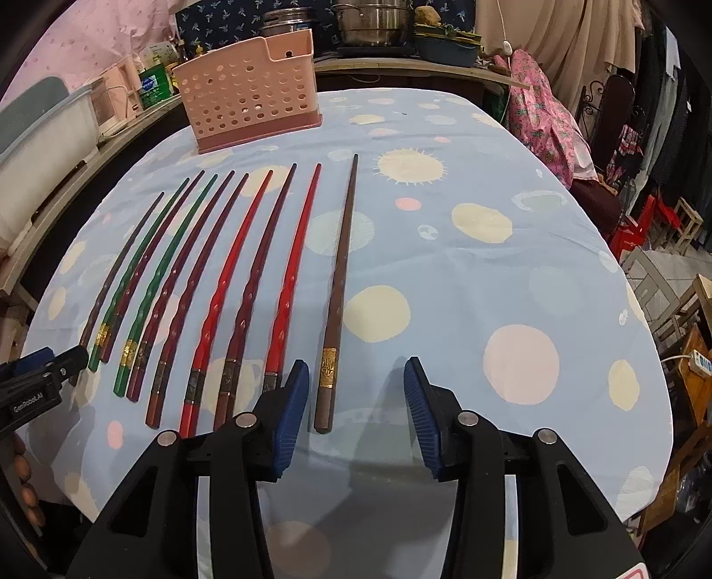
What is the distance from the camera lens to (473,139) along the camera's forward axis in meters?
0.271

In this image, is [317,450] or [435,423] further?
[317,450]

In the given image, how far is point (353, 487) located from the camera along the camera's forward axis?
0.097 metres

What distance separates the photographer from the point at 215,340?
14.3cm

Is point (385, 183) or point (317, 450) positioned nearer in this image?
point (317, 450)

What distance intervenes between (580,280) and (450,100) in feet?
1.377

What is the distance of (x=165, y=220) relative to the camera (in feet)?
0.719

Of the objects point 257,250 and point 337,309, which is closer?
point 337,309

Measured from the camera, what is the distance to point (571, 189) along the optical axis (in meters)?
0.724

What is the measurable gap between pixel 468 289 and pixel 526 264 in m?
0.052

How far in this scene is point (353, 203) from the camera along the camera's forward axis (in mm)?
200

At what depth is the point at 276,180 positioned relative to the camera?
232 mm

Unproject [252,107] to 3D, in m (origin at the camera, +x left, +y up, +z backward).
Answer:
(0.136, 0.246, -0.272)

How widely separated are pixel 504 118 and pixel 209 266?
41.88 inches

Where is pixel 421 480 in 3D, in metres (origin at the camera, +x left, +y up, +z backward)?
(-0.027, -0.077, -0.097)

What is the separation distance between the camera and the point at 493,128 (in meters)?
0.302

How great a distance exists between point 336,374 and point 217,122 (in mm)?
361

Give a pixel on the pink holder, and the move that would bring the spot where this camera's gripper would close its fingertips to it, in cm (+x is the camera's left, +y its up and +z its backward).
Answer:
(249, 107), offset (14.0, 28.2, -14.2)
